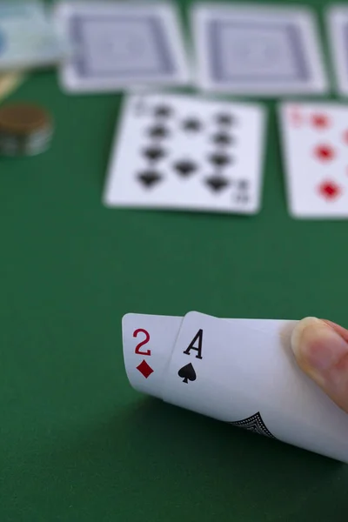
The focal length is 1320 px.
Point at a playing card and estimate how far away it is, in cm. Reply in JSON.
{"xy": [186, 154], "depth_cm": 55.8}
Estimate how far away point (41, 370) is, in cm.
46.8
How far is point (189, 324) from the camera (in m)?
0.442
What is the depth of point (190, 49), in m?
0.622
